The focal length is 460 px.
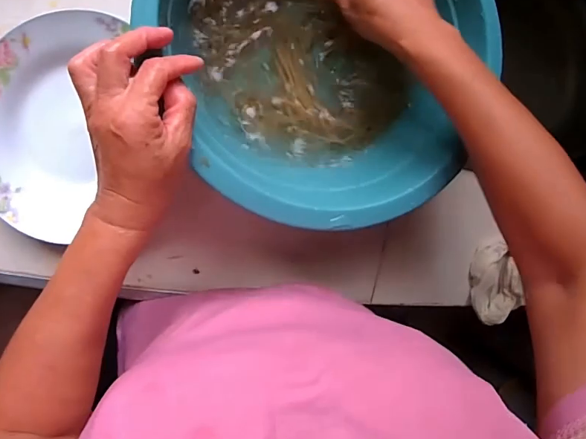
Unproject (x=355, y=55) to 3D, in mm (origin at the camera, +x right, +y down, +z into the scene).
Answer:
(63, -155, 417)

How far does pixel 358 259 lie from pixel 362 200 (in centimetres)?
16.3

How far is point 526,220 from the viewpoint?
0.270 m

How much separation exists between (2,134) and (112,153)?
183 millimetres

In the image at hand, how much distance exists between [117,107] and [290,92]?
7.44 inches

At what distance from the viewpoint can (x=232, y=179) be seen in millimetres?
312

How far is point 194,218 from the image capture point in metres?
0.434

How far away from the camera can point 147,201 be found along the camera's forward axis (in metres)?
0.276

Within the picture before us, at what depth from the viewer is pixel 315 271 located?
0.501 metres

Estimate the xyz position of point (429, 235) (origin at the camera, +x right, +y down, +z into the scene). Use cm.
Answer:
(15.8, 1.9, 51.4)

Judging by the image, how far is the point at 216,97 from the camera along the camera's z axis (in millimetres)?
386

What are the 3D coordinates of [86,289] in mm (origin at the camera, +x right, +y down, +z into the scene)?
(-132, 47, 273)

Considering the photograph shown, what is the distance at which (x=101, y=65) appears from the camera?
9.65 inches

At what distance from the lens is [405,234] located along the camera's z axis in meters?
0.506

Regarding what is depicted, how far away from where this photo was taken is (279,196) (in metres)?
0.325
